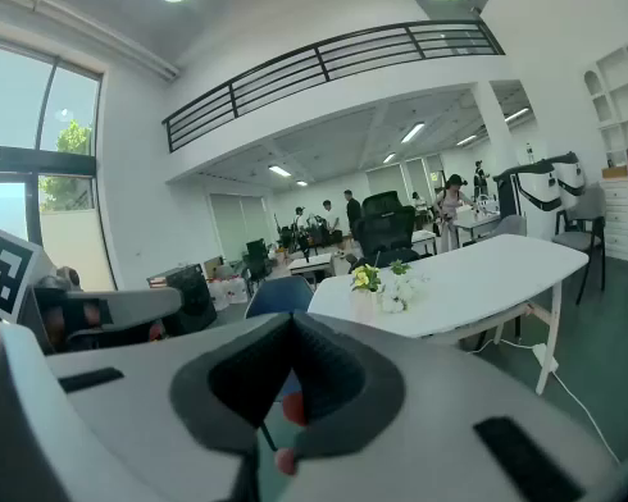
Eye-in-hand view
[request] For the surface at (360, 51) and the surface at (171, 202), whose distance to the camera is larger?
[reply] Of the two, the surface at (360, 51) and the surface at (171, 202), the farther is the surface at (171, 202).
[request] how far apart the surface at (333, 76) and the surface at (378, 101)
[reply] The vector from the surface at (333, 76) to the surface at (378, 101) has a length of 2.5 ft.
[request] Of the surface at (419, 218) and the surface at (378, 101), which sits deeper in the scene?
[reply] Of the surface at (419, 218) and the surface at (378, 101), the one sitting further away is the surface at (419, 218).
